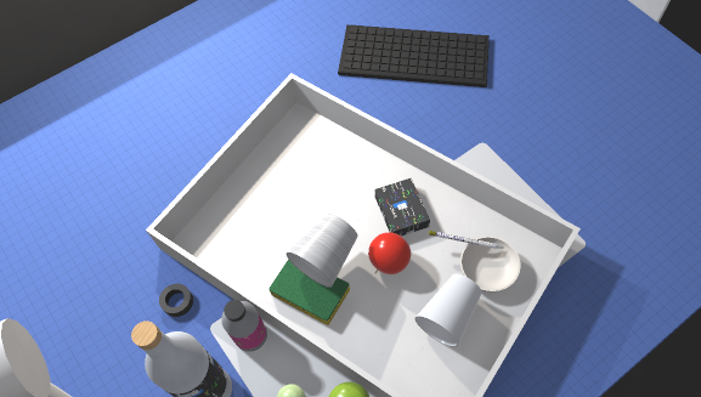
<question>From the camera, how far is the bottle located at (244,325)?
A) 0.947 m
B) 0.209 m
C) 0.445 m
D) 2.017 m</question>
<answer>A) 0.947 m</answer>
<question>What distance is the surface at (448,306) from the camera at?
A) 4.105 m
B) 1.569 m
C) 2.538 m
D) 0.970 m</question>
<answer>D) 0.970 m</answer>
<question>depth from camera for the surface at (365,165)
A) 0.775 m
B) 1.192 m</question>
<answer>B) 1.192 m</answer>
